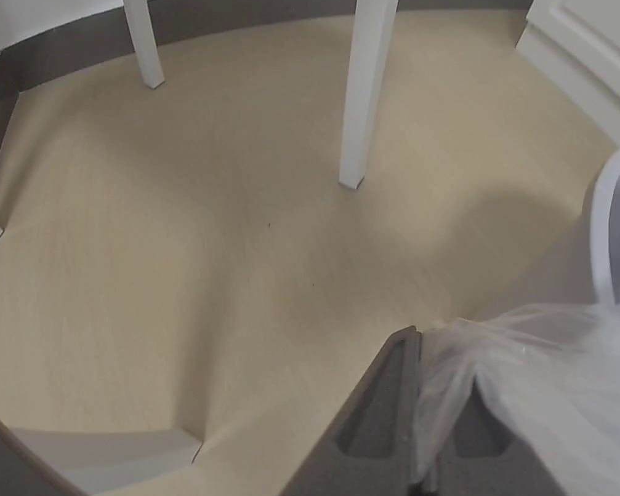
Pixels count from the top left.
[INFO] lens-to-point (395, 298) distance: 333 mm
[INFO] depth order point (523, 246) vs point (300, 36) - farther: point (300, 36)
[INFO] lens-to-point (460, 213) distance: 371 mm
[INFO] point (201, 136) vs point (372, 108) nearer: point (372, 108)
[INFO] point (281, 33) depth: 543 mm
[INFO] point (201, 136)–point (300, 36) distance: 299 mm
